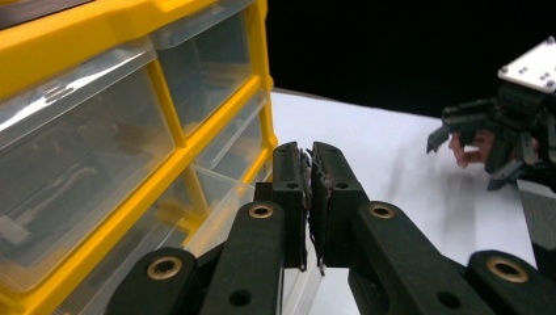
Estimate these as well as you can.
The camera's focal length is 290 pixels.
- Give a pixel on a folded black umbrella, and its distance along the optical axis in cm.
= No folded black umbrella in view.
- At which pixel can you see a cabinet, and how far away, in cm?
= x=160, y=99, 18.1 cm
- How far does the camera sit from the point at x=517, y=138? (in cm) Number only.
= 33.2
